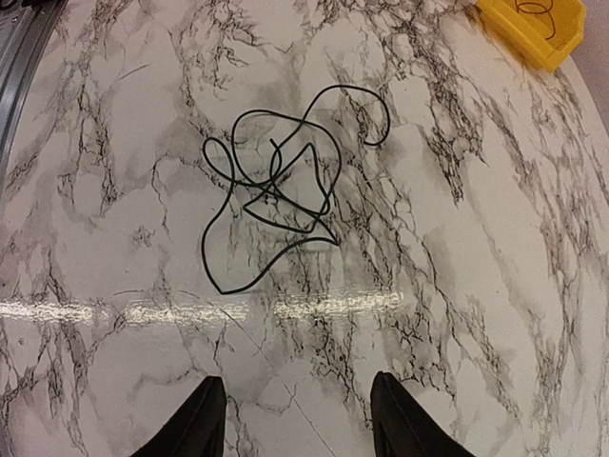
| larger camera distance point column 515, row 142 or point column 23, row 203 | point column 515, row 142 |
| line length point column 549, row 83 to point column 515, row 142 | 15.0 centimeters |
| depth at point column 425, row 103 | 26.2 centimeters |
